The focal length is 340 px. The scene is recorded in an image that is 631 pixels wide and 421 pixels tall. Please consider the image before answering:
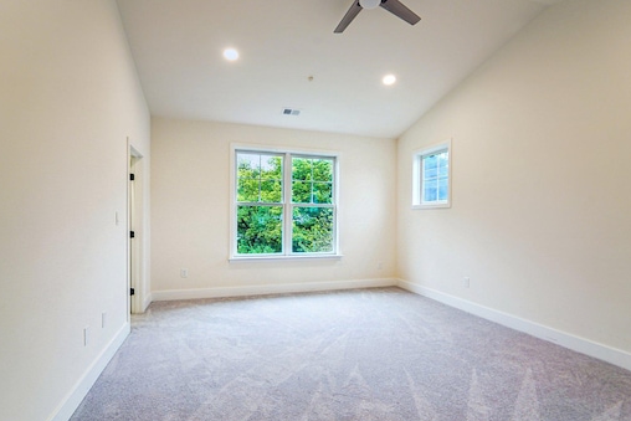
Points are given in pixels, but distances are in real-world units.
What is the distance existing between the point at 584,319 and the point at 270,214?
405 centimetres

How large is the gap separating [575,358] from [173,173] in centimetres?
501

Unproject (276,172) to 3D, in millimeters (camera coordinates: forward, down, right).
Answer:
(5422, -597, -613)

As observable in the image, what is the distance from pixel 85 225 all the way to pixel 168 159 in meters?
2.68

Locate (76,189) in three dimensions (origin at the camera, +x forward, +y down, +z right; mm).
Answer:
(2190, -129, -1514)

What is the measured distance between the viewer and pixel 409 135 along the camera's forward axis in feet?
18.3

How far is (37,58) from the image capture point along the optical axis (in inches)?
69.1

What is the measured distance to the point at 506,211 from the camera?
377 cm

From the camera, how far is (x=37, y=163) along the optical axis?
1.73 metres

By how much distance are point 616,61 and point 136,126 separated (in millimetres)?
4575

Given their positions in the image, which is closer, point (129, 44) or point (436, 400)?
point (436, 400)

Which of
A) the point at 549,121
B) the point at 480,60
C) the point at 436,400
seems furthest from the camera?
the point at 480,60

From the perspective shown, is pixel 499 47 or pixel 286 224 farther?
pixel 286 224

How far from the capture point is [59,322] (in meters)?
1.93

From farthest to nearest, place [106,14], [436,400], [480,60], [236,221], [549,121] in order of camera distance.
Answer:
[236,221], [480,60], [549,121], [106,14], [436,400]

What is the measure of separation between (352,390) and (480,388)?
0.91 meters

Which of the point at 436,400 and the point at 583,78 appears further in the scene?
the point at 583,78

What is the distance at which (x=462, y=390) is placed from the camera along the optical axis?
229 cm

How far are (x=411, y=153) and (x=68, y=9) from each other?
455 centimetres

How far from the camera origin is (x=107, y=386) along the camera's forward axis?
2.36 metres

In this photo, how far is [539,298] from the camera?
3.37 m

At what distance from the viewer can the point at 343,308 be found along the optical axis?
173 inches

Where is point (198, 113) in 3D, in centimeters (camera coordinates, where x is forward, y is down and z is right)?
(483, -134, -163)
